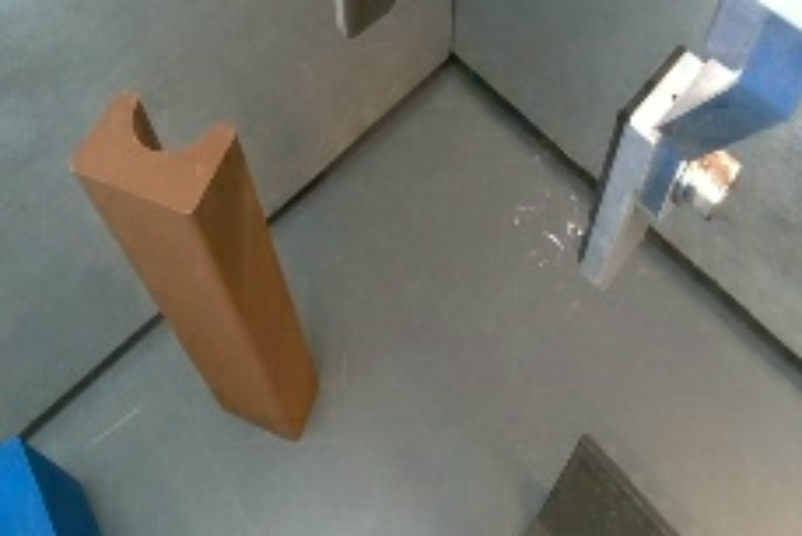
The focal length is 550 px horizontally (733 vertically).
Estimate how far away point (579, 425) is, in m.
0.290
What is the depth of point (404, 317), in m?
0.321
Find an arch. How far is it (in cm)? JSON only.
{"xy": [208, 257], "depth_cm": 18.3}
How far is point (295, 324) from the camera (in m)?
0.258
